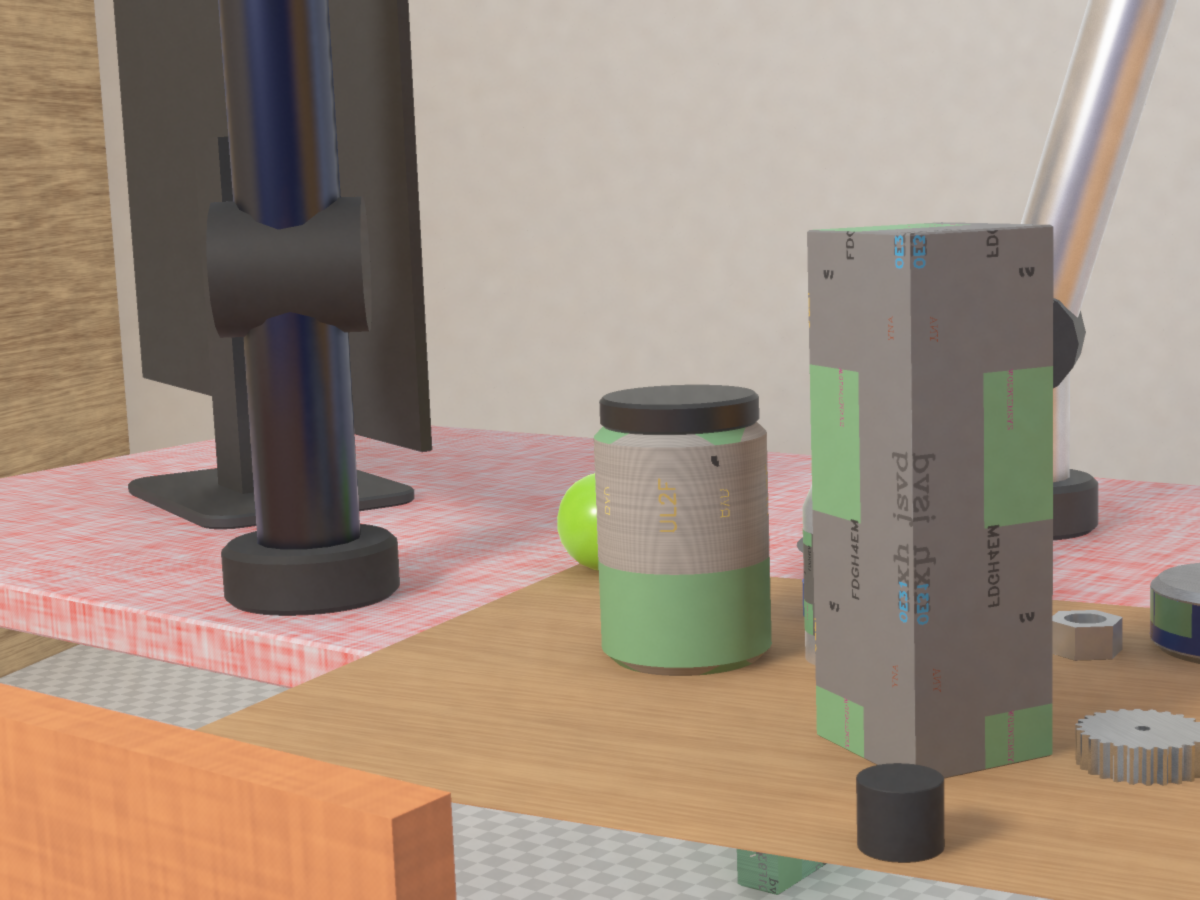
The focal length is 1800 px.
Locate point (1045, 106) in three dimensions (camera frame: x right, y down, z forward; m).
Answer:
(0.832, -0.641, 3.369)

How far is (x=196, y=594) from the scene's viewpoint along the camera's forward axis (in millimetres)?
1099

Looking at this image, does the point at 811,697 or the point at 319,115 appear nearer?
the point at 811,697

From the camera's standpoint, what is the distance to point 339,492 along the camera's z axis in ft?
3.459

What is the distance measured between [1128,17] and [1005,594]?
0.521 m

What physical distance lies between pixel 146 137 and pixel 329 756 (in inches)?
36.55

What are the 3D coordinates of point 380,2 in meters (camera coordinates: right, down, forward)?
(-0.138, -0.282, 1.137)

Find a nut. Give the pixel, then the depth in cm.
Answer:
[1087,635], 88.2 cm

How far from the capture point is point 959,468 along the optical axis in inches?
27.89

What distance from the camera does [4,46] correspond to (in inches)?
147.80

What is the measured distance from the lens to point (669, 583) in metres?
0.871

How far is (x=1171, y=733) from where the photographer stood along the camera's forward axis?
2.376 ft

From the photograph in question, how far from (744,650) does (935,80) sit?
8.950 feet

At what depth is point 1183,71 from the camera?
10.751ft

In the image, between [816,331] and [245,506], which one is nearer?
[816,331]

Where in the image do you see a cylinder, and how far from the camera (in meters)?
(900, 812), 0.638 meters

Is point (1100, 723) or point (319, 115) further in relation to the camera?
point (319, 115)

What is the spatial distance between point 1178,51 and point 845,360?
279.7cm

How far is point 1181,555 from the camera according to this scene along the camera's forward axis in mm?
1103
